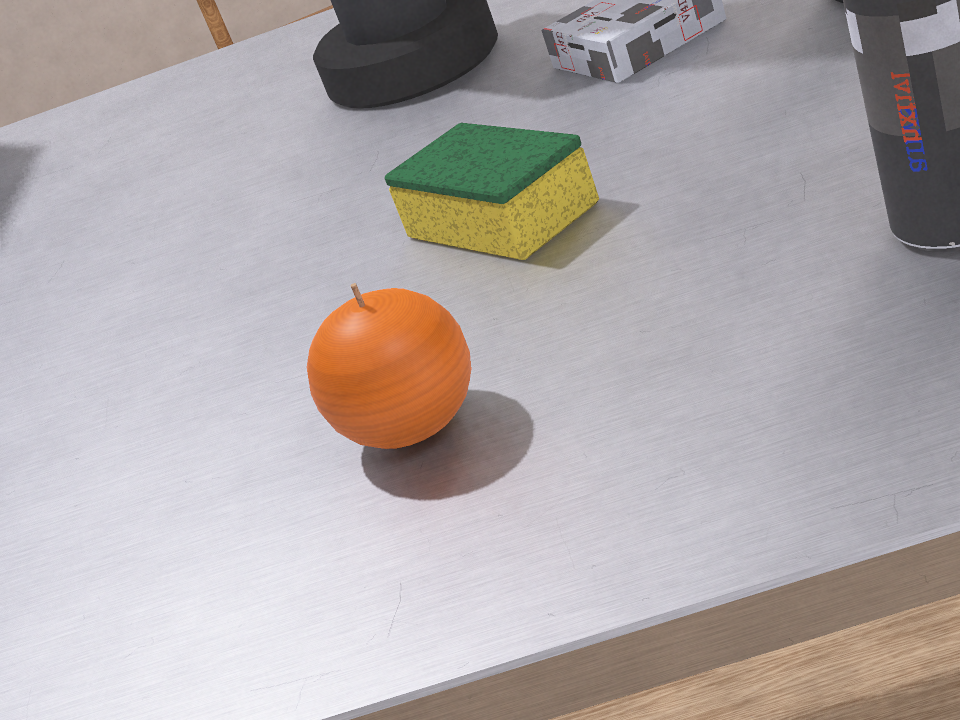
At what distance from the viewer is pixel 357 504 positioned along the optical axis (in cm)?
58.6

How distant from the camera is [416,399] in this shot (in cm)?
57.6

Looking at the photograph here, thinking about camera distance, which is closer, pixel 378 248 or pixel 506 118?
pixel 378 248

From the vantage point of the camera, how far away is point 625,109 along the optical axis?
0.827 metres

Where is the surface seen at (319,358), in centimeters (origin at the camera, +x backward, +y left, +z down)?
(-58.5, 6.4, -0.1)

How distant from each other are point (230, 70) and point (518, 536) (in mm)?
705

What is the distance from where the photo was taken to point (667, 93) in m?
0.827

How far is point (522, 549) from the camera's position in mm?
528

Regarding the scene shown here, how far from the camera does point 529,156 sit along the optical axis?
2.359 ft

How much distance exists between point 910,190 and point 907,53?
6.1 cm

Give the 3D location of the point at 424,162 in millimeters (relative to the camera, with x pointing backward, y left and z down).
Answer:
(-756, 29, -102)

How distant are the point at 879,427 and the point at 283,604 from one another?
0.228 meters

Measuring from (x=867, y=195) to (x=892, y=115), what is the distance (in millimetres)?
91

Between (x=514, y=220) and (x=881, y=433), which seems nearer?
(x=881, y=433)

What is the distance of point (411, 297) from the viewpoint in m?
0.592

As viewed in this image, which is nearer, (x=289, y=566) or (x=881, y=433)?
(x=881, y=433)

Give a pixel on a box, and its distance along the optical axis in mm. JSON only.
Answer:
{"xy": [626, 34], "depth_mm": 854}

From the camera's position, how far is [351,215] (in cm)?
82.9
